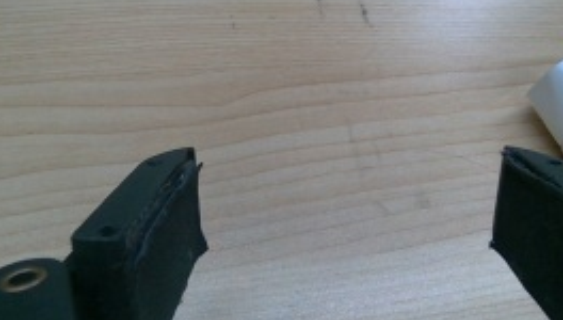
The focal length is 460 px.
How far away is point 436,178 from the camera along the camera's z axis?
0.177 meters

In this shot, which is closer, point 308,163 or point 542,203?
point 542,203

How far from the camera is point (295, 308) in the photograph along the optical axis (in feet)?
0.487

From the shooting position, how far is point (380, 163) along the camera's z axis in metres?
0.179

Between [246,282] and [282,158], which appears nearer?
[246,282]

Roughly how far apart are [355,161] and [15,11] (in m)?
0.164

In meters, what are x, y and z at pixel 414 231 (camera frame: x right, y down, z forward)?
(0.048, 0.026, 0.165)

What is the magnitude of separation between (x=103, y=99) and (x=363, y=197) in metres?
0.109

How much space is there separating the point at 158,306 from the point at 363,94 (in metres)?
0.140

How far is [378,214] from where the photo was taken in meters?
0.167

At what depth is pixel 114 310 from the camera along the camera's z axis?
0.231ft

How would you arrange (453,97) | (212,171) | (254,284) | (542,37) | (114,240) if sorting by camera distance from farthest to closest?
(542,37) > (453,97) > (212,171) > (254,284) > (114,240)

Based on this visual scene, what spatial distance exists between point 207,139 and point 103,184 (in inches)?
1.60

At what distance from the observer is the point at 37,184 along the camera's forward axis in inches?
6.53

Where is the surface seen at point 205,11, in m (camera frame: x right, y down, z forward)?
(-0.035, -0.069, 0.216)

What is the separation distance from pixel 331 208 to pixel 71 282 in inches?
4.40

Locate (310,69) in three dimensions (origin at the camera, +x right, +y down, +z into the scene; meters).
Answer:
(0.013, -0.040, 0.201)

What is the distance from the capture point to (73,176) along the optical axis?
16.9 cm

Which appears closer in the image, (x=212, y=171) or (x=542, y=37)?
(x=212, y=171)

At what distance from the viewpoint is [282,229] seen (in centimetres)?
16.2

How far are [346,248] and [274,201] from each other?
0.031 metres

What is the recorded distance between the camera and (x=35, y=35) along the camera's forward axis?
0.665ft

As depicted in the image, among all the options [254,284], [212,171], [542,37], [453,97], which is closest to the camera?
[254,284]
